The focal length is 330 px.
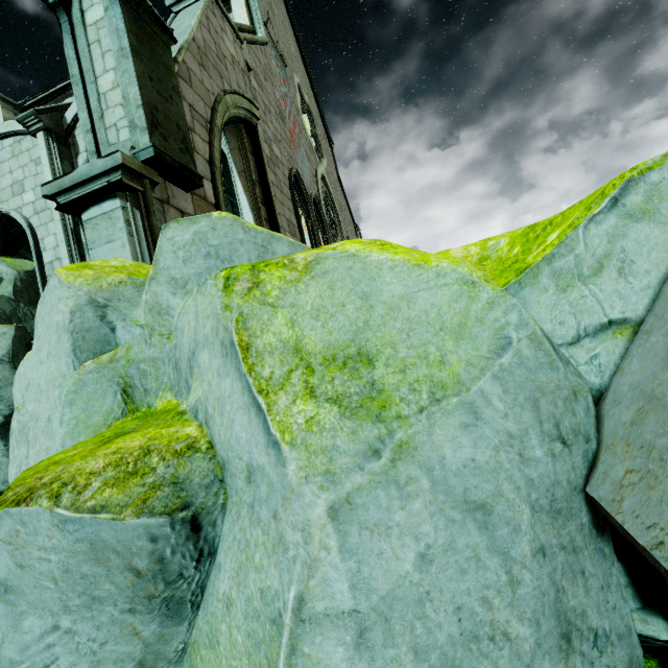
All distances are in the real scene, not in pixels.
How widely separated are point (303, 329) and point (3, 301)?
13.9 meters

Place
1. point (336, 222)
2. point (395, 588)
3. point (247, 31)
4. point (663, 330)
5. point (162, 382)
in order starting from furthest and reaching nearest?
point (336, 222) → point (247, 31) → point (162, 382) → point (663, 330) → point (395, 588)

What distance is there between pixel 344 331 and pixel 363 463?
59cm

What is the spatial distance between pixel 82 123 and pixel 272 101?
28.7ft

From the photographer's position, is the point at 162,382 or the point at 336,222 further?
the point at 336,222

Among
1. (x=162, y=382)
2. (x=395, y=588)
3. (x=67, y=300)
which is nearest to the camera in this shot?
(x=395, y=588)

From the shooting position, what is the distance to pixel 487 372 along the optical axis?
1.19 metres

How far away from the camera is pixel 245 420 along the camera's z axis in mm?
1329

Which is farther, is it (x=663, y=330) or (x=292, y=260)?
(x=292, y=260)

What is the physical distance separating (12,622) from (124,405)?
1560 mm

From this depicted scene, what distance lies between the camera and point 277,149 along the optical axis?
1033cm

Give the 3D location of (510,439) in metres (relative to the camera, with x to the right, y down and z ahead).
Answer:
(0.62, 0.37, 1.17)

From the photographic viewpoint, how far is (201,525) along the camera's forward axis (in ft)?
4.48

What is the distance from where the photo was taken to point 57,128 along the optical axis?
9.99m

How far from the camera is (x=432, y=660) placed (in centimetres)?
101

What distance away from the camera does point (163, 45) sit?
4699 mm

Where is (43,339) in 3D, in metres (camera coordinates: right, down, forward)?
(-2.88, 0.06, 3.31)

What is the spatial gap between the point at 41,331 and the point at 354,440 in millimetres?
3753

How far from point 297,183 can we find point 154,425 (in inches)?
462

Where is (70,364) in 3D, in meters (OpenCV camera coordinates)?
(-2.27, 0.27, 2.88)

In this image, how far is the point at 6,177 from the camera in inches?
434

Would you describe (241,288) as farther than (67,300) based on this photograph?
No

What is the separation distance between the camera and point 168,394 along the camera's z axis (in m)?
2.77
